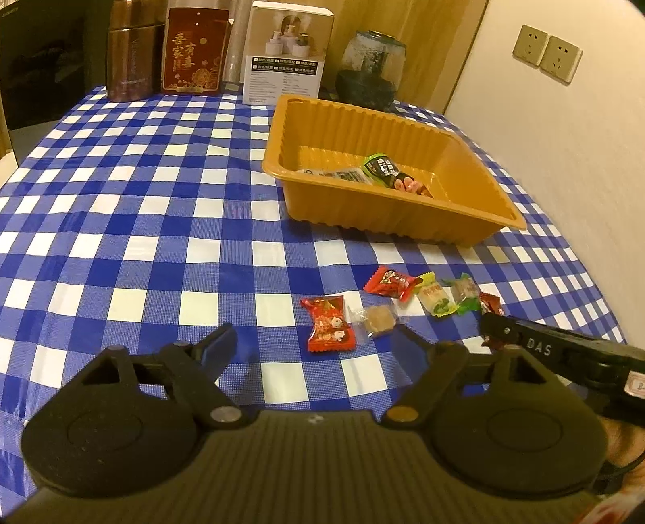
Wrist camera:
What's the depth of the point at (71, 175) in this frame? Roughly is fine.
26 cm

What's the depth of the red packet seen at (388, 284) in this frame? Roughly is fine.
24 cm

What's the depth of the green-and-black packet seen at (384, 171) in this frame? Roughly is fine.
36 cm

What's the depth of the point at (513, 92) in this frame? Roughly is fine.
47 cm

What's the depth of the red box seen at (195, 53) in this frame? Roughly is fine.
40 cm

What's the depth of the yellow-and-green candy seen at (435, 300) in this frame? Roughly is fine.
23 cm

